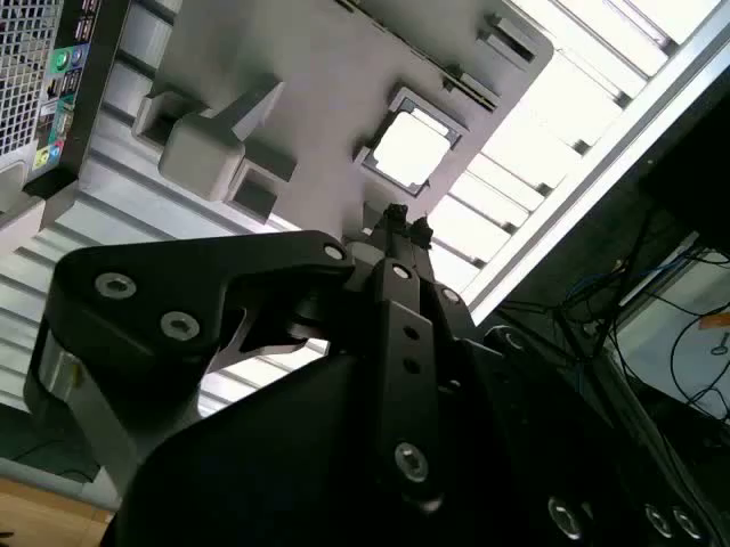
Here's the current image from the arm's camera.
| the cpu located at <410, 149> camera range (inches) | 12.4 |
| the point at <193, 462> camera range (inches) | 2.2 |
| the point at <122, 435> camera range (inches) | 2.6 |
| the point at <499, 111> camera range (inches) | 12.4 |
